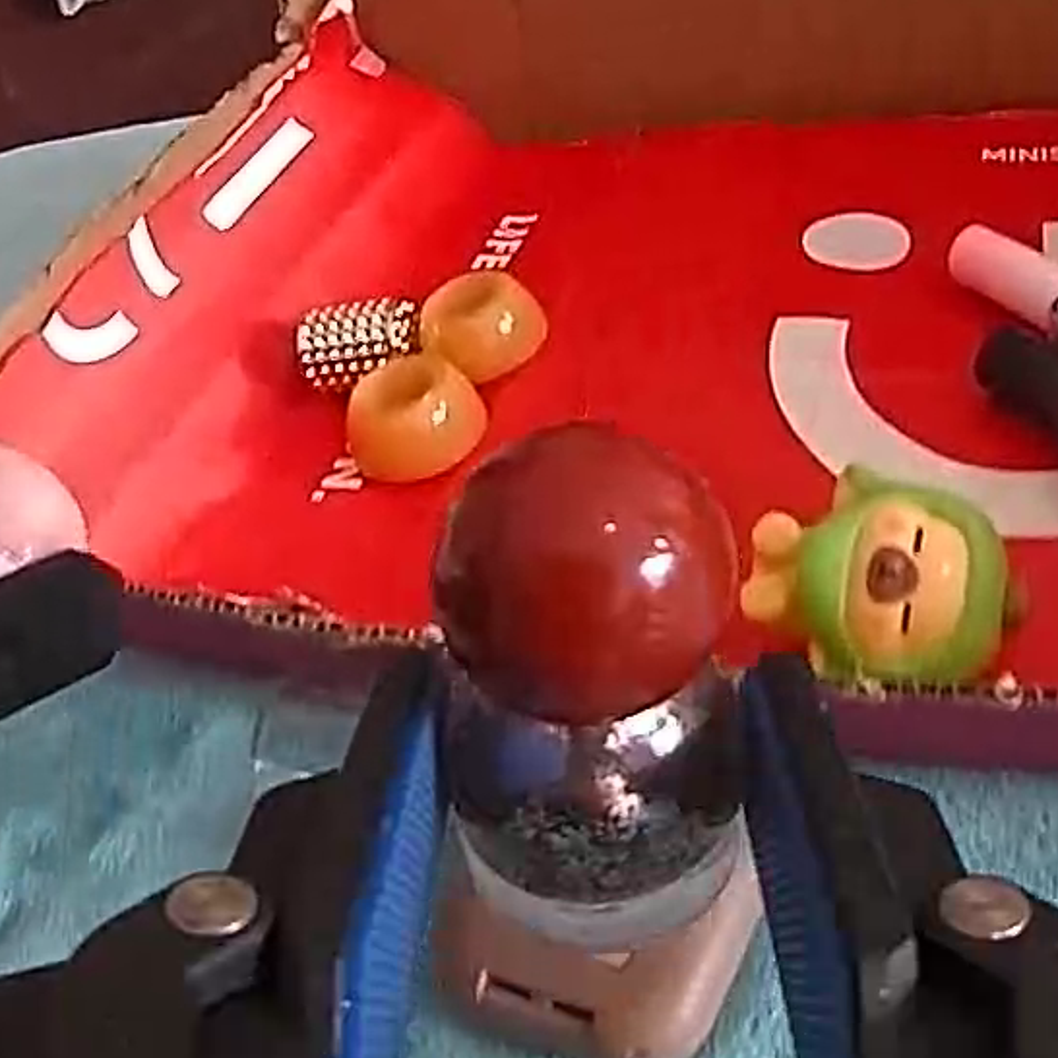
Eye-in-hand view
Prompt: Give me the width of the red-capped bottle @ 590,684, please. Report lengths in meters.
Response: 0.026

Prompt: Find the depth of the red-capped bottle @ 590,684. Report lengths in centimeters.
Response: 9.8

